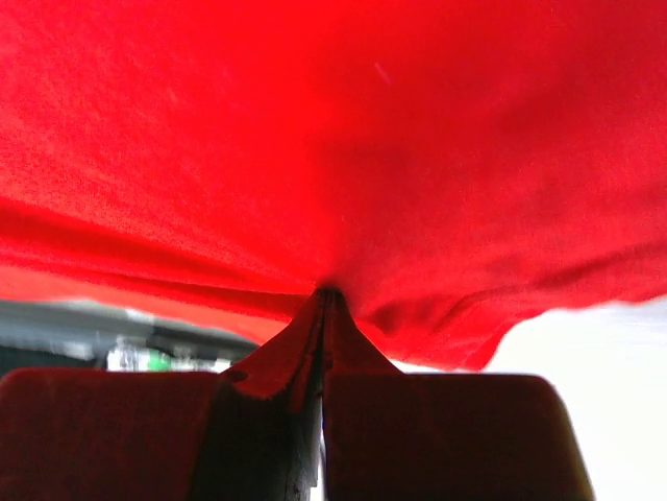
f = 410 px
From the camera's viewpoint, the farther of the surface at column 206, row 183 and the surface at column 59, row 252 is the surface at column 59, row 252.
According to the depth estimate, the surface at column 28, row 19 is 69 mm from the camera.
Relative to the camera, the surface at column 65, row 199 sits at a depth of 113 mm.
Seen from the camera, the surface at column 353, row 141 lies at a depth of 89 mm.
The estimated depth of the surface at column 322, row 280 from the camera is 141 mm.
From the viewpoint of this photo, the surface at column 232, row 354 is 317 mm away.
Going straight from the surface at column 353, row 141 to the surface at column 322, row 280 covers 63 mm.
